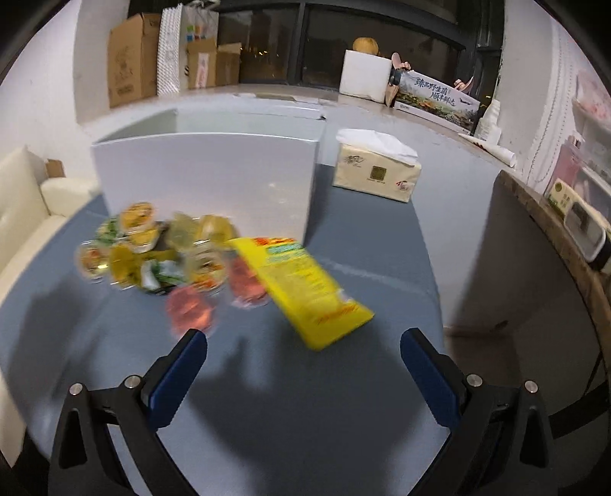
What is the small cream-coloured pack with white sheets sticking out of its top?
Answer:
A pack of tissues
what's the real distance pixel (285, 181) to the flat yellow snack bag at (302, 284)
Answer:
9.1 cm or so.
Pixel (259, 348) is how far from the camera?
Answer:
Estimated at 17.1 cm.
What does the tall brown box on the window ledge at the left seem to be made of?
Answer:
Cardboard
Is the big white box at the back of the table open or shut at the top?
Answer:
Open
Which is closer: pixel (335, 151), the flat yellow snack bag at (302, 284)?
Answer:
the flat yellow snack bag at (302, 284)
